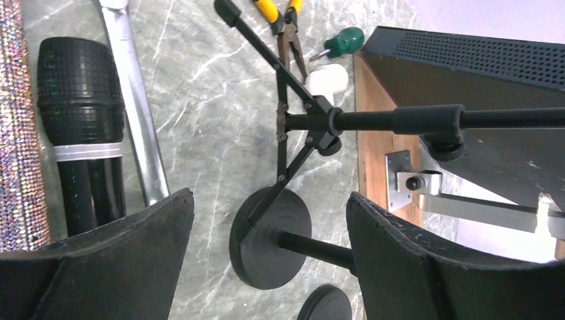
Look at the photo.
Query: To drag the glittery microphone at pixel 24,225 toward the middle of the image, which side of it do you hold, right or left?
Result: Right
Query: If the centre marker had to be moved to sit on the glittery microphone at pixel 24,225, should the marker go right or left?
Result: Left
